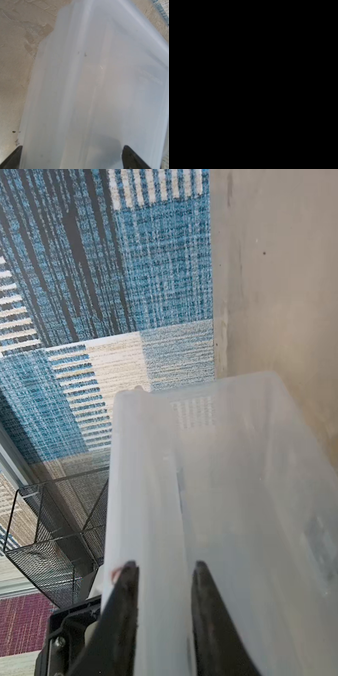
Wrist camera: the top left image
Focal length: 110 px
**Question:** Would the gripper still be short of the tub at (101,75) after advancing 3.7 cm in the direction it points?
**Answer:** No

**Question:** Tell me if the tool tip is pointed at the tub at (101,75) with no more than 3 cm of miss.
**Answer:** No

